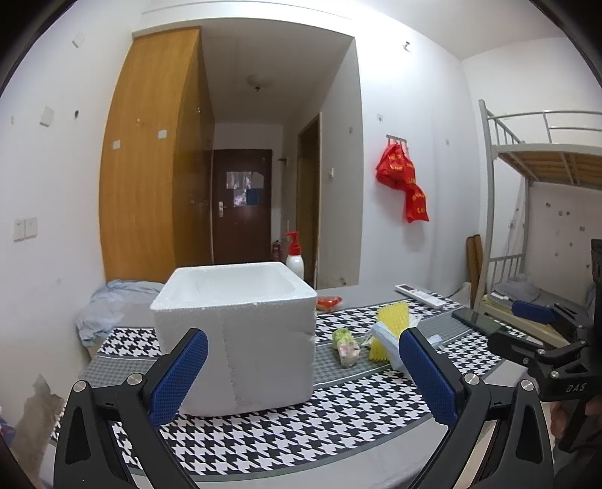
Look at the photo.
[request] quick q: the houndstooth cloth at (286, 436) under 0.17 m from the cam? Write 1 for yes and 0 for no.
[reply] 0
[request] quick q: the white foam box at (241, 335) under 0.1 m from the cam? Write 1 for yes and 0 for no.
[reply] 0
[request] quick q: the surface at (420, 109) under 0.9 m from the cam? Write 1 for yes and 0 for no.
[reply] 0
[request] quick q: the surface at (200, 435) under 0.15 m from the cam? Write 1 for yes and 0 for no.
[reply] 0
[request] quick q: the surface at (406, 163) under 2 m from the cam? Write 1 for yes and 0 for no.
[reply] 1
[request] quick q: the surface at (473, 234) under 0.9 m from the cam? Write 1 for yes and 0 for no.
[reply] 0
